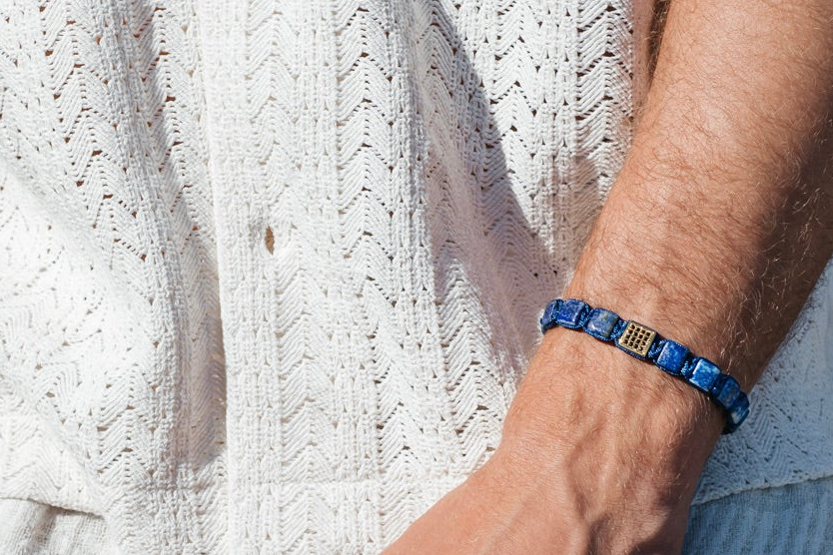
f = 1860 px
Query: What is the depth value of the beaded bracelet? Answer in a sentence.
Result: The beaded bracelet appears at a camera distance of 0.549 metres.
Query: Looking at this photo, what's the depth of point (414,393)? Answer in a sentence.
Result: From the lens, point (414,393) is about 0.574 metres away.
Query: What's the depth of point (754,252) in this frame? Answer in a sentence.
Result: The camera is separated from point (754,252) by 0.557 metres.
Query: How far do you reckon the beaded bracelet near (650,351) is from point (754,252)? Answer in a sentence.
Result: The estimated distance from point (754,252) to the beaded bracelet near (650,351) is 0.044 metres.
